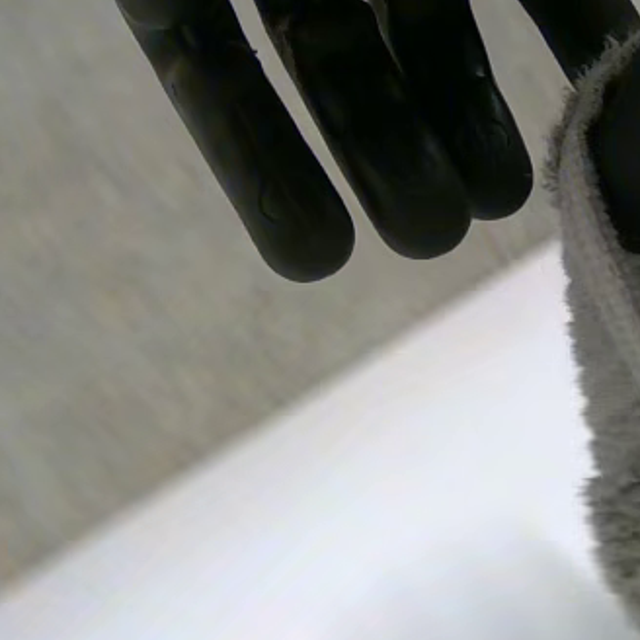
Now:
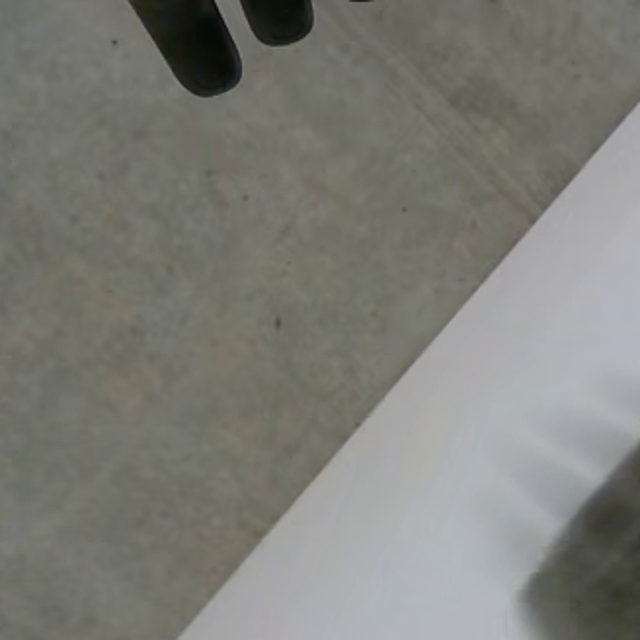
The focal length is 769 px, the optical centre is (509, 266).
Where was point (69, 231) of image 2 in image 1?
[108, 160]
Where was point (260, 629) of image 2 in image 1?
[169, 547]
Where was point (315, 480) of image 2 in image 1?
[248, 438]
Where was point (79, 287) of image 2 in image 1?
[100, 210]
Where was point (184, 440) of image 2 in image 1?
[147, 368]
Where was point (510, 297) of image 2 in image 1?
[465, 330]
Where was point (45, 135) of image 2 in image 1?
[116, 74]
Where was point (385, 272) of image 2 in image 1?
[365, 276]
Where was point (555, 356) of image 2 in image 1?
[489, 389]
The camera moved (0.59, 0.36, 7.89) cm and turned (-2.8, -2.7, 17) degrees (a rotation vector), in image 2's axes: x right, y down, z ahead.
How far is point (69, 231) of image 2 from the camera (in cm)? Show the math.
Same point in image 1: (108, 160)
Lens distortion: small
Corrected for the turn = (108, 160) rotated by (2.8, 2.7, -17) degrees = (133, 240)
Disparity in x = 133 - 69 = 64 px
Pixels from centre = 133 - 509 = -376 px
Depth = (focal length × move right - pixels from centre × move ahead) / disparity = (769 × 0.59 - (-376) × 7.89) / 64 = (453.71 - (-2966.64)) / 64 = 3420.35 / 64 = 53.4 cm
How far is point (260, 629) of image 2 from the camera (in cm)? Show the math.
Same point in image 1: (169, 547)
Lens distortion: small
Corrected for the turn = (169, 547) rotated by (2.8, 2.7, -17) degrees = (304, 580)
Disparity in y = 580 - 629 = -49 px
Pixels from centre = 580 - 266 = 314 px
Depth = (focal length × move down - pixels from centre × move ahead) / disparity = (769 × 0.36 - 314 × 7.89) / (-49) = (276.84 - 2477.46) / (-49) = -2200.62 / (-49) = 44.9 cm
